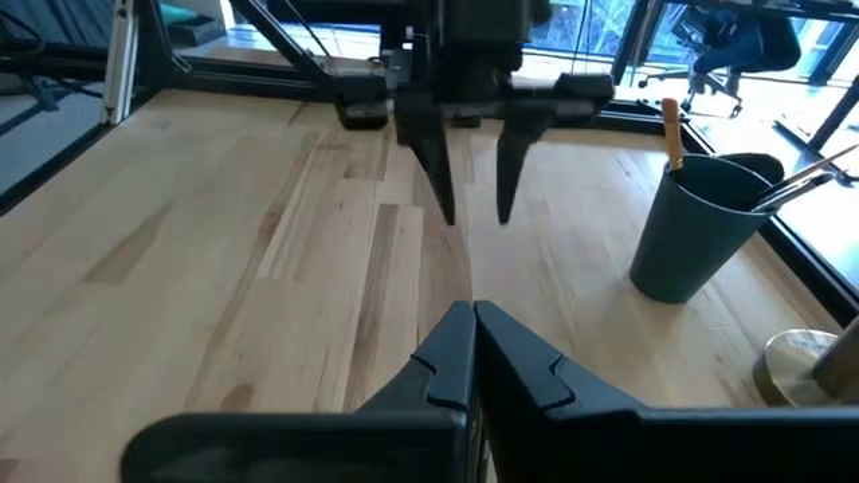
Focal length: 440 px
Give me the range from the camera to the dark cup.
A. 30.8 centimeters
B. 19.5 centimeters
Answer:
A.
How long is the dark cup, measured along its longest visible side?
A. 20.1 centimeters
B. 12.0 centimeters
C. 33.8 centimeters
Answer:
B.
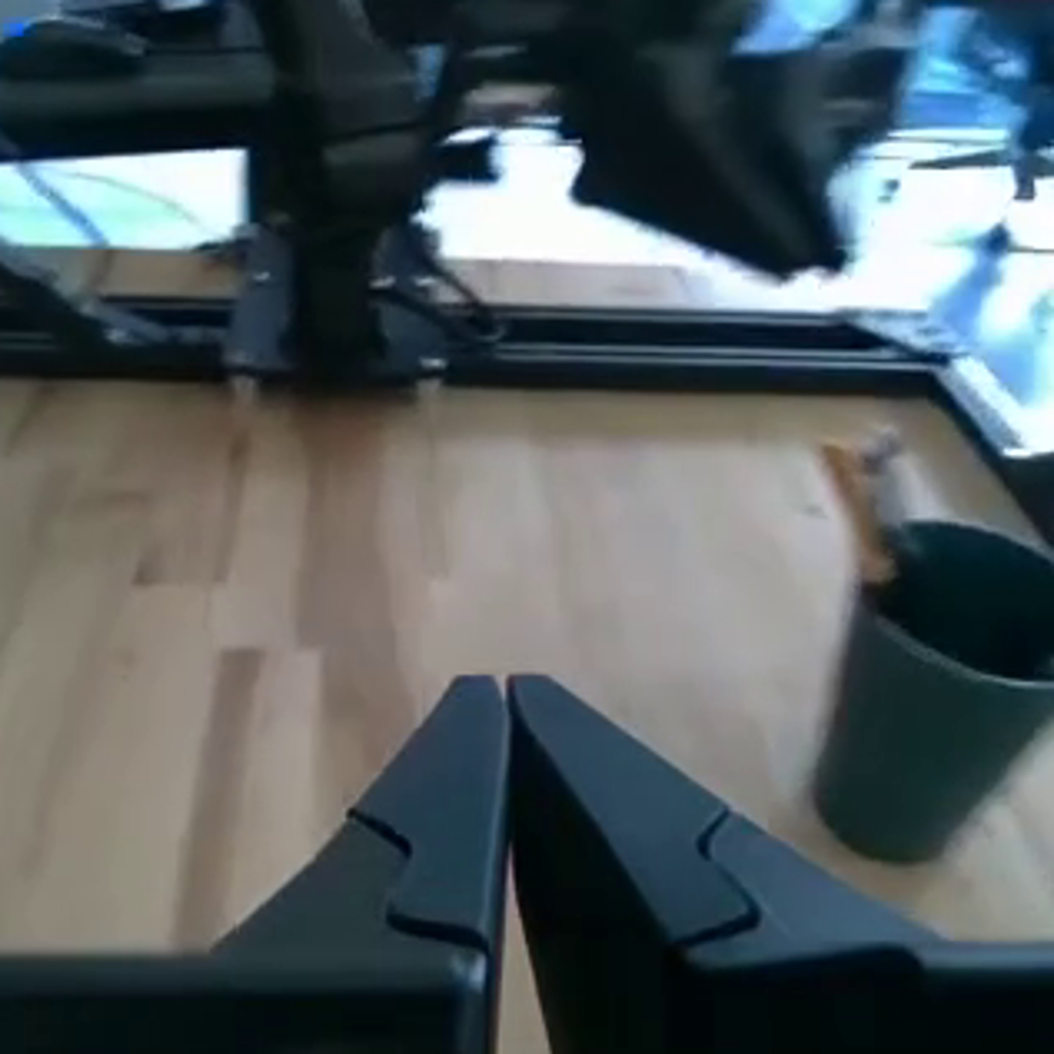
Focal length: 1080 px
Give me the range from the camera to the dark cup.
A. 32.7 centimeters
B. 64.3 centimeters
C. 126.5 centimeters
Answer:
A.
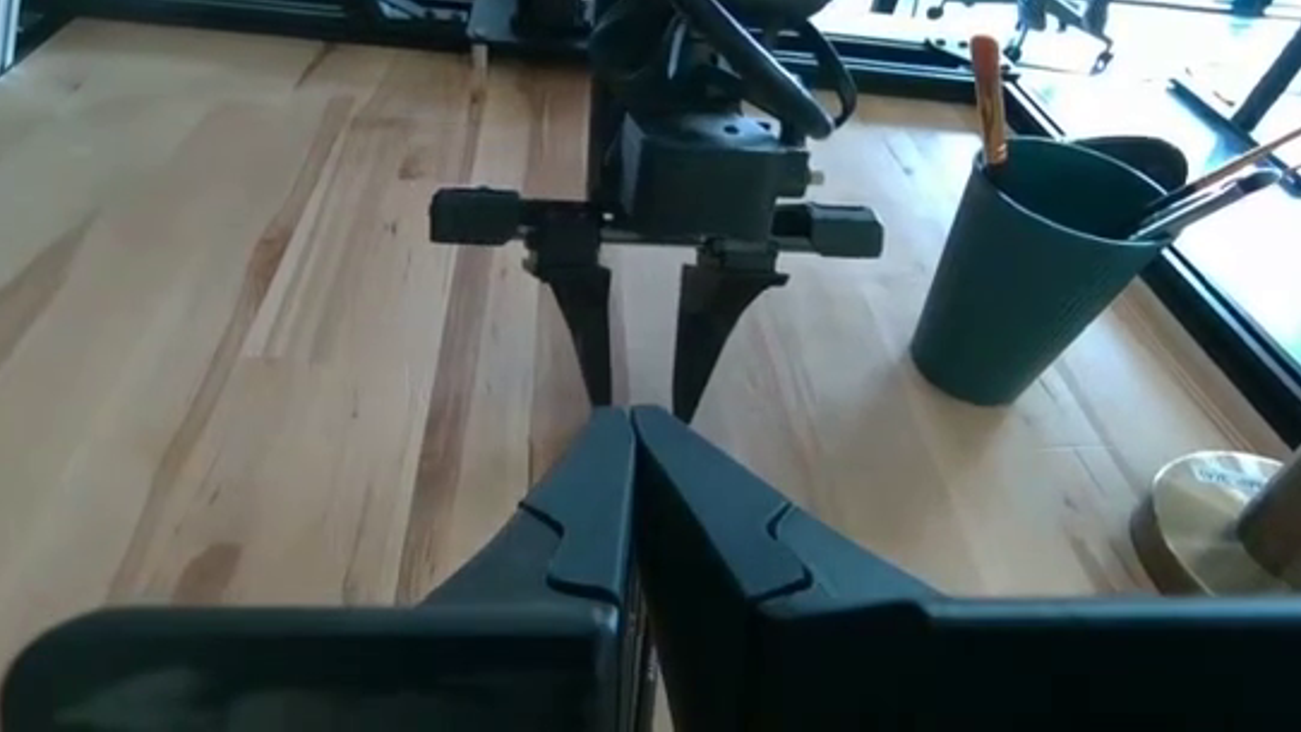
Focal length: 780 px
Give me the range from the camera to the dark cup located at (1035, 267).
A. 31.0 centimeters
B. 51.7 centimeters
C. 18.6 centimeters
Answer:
A.
